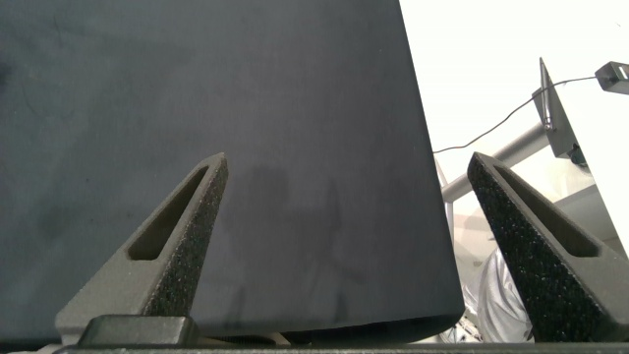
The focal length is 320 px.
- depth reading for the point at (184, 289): 8.6 cm.
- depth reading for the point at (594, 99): 60.8 cm.
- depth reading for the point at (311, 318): 32.7 cm.
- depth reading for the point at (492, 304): 79.8 cm.
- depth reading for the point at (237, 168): 37.3 cm.
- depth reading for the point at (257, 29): 46.7 cm.
